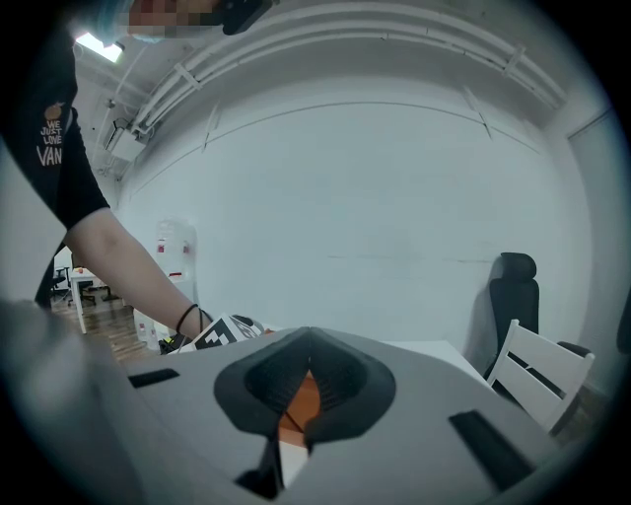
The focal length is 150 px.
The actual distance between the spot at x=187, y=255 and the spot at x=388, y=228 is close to 140.8 cm.
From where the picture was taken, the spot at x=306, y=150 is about 81.7 cm away.
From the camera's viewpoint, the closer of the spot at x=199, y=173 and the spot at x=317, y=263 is the spot at x=317, y=263.
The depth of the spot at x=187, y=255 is 96.1 cm.
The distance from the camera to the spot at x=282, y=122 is 85.8 cm.
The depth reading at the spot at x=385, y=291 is 72.1 cm.
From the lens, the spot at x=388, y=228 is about 72.0 cm away.
